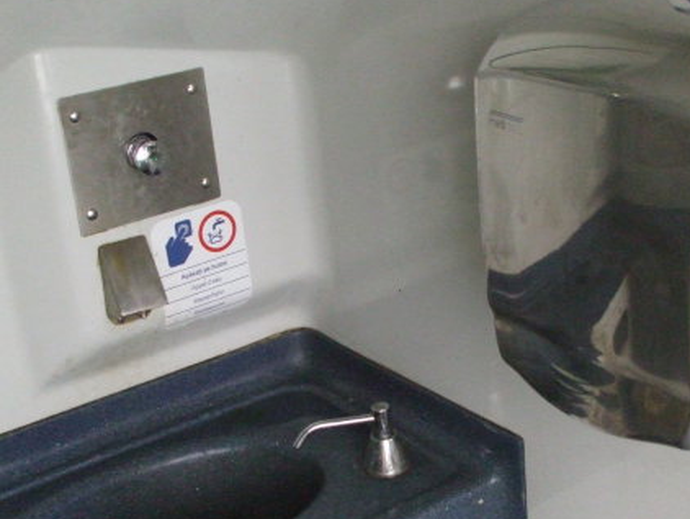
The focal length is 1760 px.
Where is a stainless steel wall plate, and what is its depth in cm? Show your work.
Pixel: (115, 154)
Opposite edges: (74, 197), (206, 99)
Apparent size = sqrt((206 - 74)**2 + (197 - 99)**2) = 164 px
Real size ~ 14.8 cm
Depth = focal length * real size / apparent size = 1760 * 14.8 / 164 = 158.8 cm
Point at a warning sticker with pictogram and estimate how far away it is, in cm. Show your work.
Pixel: (201, 261)
Opposite edges: (193, 320), (208, 207)
Apparent size = sqrt((208 - 193)**2 + (320 - 207)**2) = 114 px
Real size ~ 10.7 cm
Depth = focal length * real size / apparent size = 1760 * 10.7 / 114 = 165.2 cm
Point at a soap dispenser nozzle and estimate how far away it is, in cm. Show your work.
Pixel: (378, 441)
Opposite edges: (309, 423), (407, 462)
Apparent size = sqrt((407 - 309)**2 + (462 - 423)**2) = 105 px
Real size ~ 9.7 cm
Depth = focal length * real size / apparent size = 1760 * 9.7 / 105 = 162.6 cm
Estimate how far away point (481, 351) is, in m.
1.631
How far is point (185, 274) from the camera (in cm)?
164.3
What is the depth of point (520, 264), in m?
1.411
